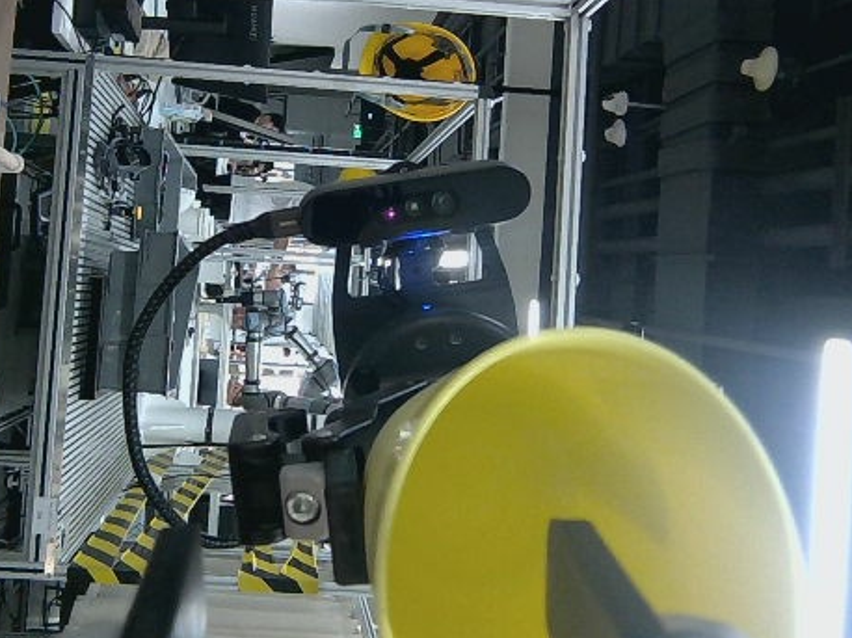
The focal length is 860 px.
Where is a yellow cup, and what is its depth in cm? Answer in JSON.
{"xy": [594, 426], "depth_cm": 22.1}
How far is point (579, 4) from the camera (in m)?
1.284
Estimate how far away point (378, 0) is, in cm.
131.5
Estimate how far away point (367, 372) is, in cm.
29.2
